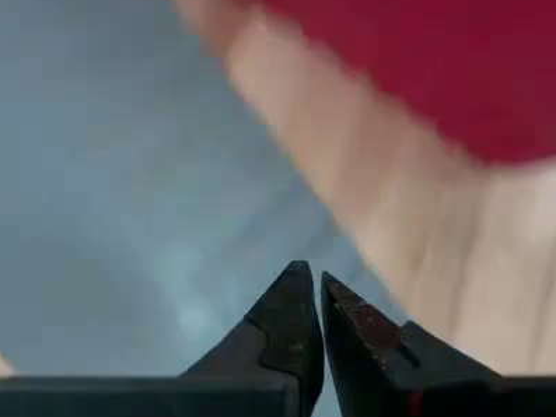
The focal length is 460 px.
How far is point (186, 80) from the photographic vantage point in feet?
0.868

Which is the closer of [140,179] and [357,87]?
[140,179]

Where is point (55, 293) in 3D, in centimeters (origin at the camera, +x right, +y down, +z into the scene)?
(-11.1, 4.2, 22.5)

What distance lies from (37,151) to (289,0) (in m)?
0.166

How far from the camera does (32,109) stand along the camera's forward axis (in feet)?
0.749

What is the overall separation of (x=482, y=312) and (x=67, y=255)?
0.959 feet

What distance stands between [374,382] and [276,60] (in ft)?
0.846

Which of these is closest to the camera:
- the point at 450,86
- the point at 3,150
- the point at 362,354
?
the point at 362,354

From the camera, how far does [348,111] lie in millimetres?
312

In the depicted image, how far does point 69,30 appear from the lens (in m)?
0.240

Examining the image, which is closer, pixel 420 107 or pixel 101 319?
pixel 101 319

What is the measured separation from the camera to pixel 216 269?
26.1cm

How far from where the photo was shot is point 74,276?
0.751 ft

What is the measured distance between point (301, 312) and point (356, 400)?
0.016 metres

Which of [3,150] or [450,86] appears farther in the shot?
[450,86]

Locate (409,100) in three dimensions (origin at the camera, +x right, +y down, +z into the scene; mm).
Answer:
(92, -76, 317)

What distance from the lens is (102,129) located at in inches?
9.53

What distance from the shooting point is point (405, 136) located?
332 millimetres

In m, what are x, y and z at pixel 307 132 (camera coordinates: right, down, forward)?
(0.019, -0.050, 0.296)

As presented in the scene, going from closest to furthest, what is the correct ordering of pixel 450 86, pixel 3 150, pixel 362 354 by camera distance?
pixel 362 354
pixel 3 150
pixel 450 86

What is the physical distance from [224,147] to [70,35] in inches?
4.05

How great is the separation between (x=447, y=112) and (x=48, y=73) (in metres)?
0.249

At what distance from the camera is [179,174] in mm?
257
